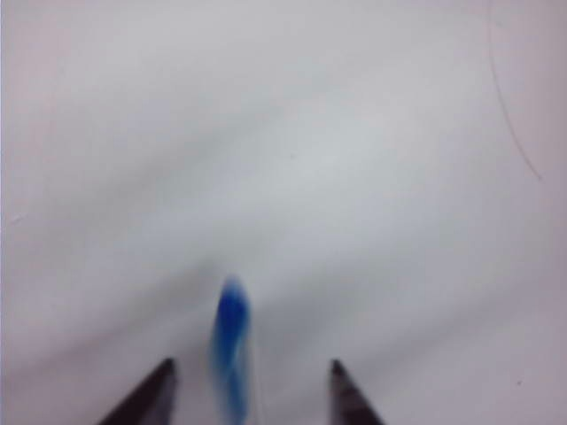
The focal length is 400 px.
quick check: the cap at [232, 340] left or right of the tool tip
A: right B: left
B

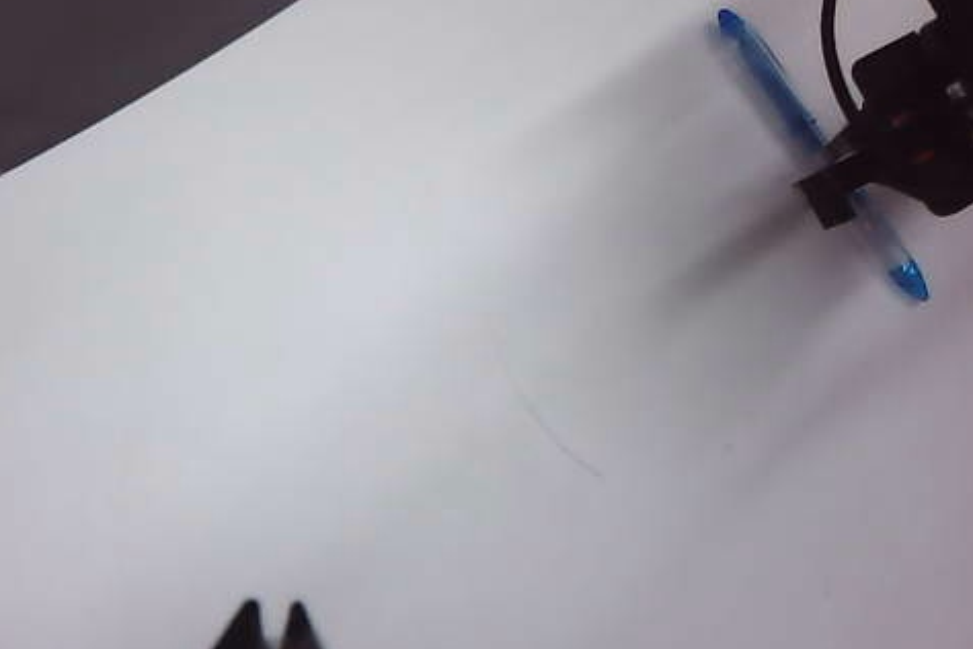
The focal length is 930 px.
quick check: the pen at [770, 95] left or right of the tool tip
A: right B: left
A

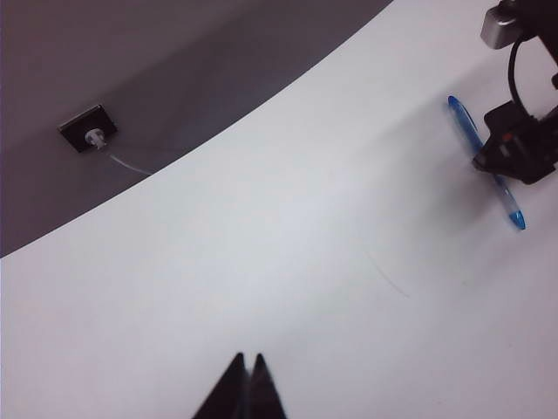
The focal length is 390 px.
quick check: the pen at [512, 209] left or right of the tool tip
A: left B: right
B

